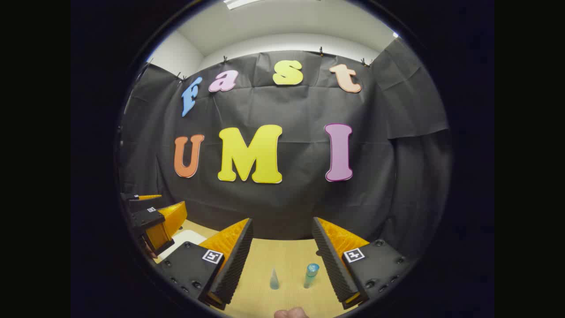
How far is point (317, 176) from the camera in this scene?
2.201 ft

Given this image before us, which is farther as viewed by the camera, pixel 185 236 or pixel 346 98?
pixel 346 98

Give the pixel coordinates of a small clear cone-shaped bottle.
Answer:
(273, 279)

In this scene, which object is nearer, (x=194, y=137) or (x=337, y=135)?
(x=337, y=135)

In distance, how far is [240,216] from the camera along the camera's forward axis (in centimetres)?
70.7

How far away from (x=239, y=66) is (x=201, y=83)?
1.299 feet

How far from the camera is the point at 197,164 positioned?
2.611 ft

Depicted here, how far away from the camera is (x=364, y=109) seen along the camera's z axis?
729mm

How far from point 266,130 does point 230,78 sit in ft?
2.09

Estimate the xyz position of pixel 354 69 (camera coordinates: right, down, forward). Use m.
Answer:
(0.578, -0.855, 0.790)

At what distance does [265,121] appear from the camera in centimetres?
74.0

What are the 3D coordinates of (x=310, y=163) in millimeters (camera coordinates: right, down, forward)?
(135, 8, 676)

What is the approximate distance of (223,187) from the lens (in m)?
0.73

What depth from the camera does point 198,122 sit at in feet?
2.77

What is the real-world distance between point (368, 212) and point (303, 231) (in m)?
0.42

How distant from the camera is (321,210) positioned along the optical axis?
0.68 meters

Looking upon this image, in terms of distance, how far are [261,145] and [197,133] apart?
52.3 centimetres

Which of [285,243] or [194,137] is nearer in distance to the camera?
[285,243]

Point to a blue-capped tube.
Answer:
(310, 274)
